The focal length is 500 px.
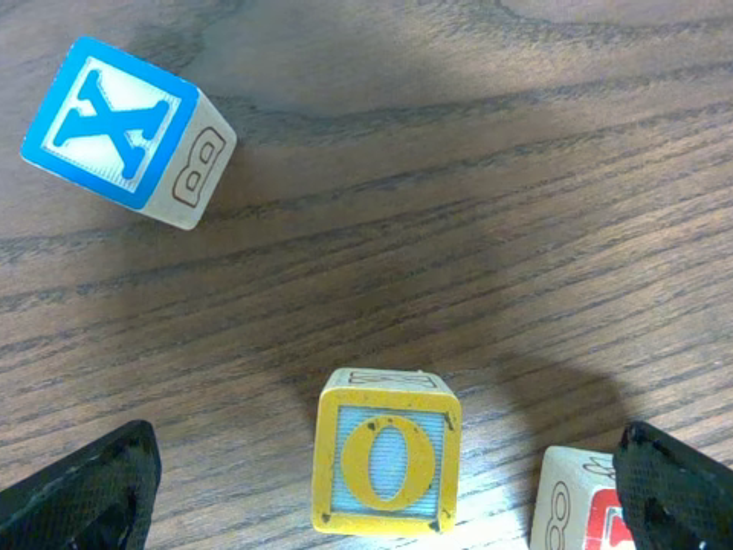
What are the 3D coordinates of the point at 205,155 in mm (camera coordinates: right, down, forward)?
(-40, -30, 124)

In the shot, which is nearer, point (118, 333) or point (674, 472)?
point (674, 472)

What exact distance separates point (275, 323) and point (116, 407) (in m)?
0.05

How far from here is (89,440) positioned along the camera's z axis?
0.449 ft

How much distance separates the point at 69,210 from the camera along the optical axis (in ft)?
0.46

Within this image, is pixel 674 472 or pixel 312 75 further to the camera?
pixel 312 75

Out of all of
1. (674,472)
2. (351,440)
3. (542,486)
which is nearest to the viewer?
(674,472)

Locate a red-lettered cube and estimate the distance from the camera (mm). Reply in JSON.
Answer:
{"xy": [582, 512], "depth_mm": 108}

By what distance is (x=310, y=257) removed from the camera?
139 mm

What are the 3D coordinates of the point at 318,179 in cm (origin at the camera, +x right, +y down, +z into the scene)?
(-1.3, -2.7, 14.0)

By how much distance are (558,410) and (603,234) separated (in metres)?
0.05

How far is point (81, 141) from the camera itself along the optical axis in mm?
109

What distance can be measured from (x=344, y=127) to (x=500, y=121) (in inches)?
1.75

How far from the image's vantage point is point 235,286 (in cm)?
13.9

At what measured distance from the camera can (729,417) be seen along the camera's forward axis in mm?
135

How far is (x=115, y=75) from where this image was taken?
0.361 ft

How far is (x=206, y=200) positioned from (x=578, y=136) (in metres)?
0.11

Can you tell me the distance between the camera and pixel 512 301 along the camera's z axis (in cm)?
13.8
